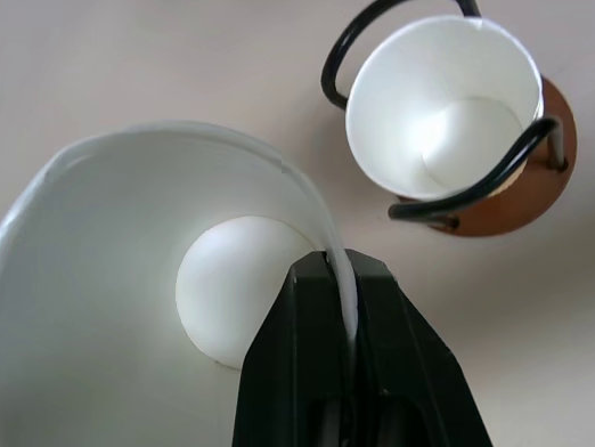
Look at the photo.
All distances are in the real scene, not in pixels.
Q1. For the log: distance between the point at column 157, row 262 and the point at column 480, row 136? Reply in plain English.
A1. It's about 0.195m.

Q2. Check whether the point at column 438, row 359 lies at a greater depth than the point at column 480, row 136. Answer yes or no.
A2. no

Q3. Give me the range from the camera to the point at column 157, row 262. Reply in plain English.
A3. Approximately 0.133m.

